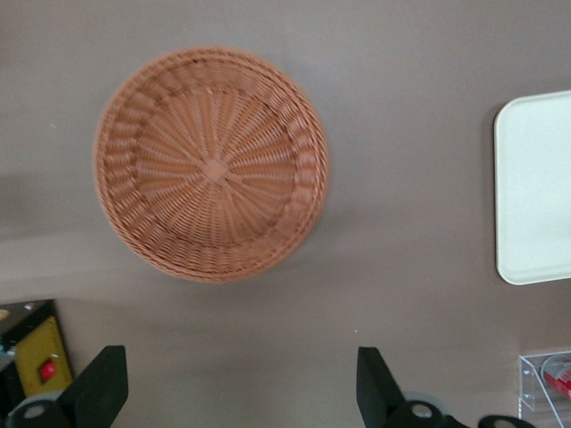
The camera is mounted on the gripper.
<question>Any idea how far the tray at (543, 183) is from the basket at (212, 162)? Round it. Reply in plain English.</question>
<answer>Around 0.46 m.</answer>
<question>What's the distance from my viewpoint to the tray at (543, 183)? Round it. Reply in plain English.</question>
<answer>Approximately 0.56 m.</answer>
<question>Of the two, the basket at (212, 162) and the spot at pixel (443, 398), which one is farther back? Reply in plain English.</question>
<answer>The spot at pixel (443, 398), by depth.</answer>
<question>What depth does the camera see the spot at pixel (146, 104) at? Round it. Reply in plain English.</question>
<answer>The camera is 0.50 m from the spot at pixel (146, 104).</answer>
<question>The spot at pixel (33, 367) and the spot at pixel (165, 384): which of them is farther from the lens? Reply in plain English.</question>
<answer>The spot at pixel (165, 384) lies farther out.</answer>
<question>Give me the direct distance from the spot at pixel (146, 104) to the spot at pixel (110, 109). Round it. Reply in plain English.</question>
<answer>I get 0.05 m.</answer>
